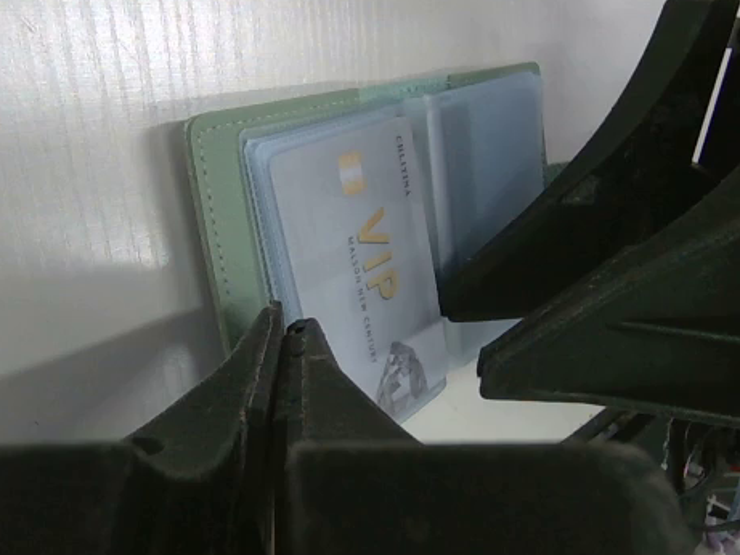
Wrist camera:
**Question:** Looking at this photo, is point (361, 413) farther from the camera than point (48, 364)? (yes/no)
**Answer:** no

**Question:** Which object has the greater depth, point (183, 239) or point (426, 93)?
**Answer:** point (426, 93)

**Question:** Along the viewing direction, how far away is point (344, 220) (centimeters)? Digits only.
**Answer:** 17

